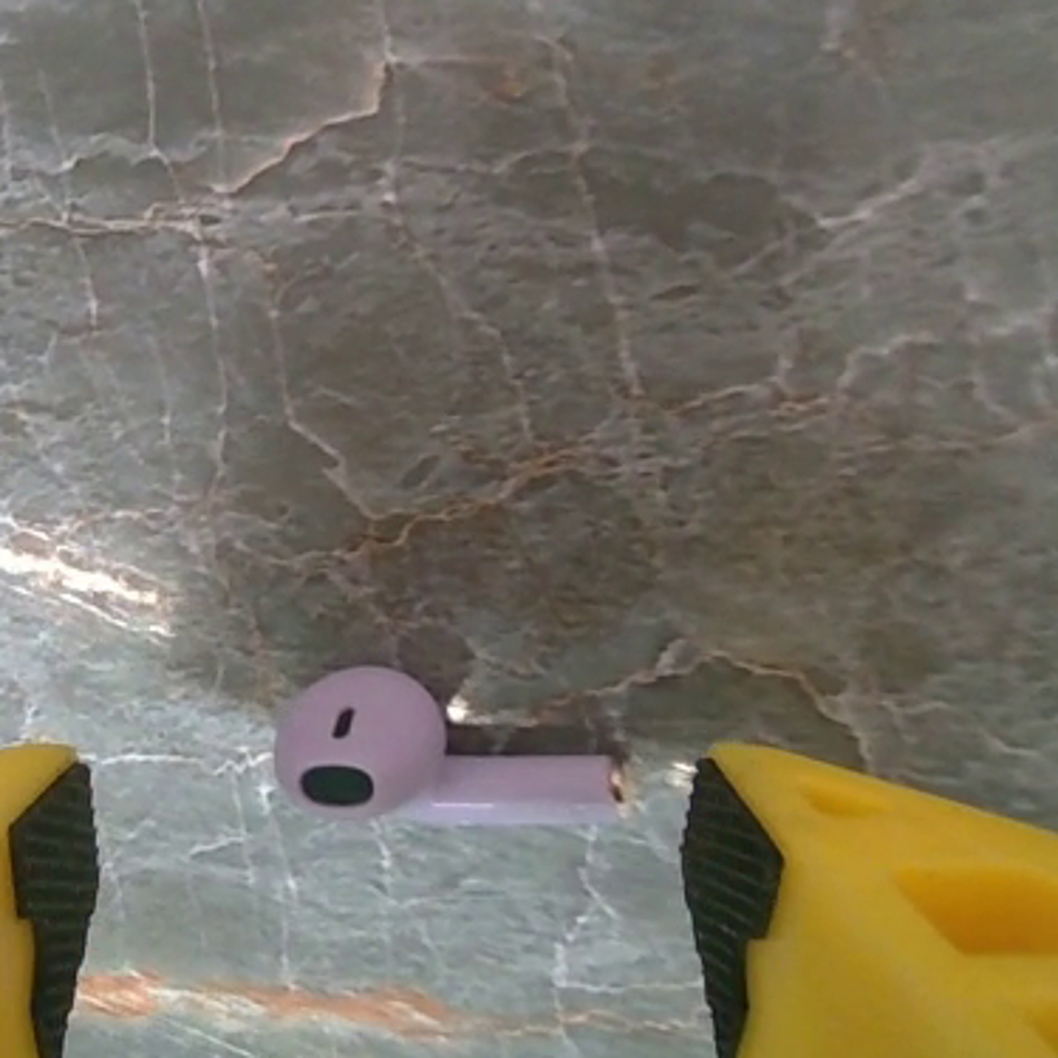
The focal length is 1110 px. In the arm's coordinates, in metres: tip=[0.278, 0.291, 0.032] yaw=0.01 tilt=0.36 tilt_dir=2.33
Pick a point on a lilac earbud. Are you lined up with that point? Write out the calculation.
Lilac earbud: at (363, 739)
Where the gripper would land: (409, 748)
Error right in the picture ≈ -0.004 m
Error up in the picture ≈ 0.001 m
Picture right, in the arm's axes = (cos(yaw), sin(yaw)) = (cos(0.01), sin(0.01)) = (1.000, 0.010)
Picture up, in the arm's axes = (-sin(yaw), cos(yaw)) = (-0.010, 1.000)
Move = error right × picture right + error up × picture up = -0.004 × (1.000, 0.010) + 0.001 × (-0.010, 1.000) = (-0.004, 0.001) m
New position = tip + move = (0.278, 0.291) + (-0.004, 0.001) = (0.274, 0.292) m
Length of the move = √((-0.004)² + 0.001²) = 0.004 m
Lined up (within 0.02 m)? 0.004 < 0.02, so yes
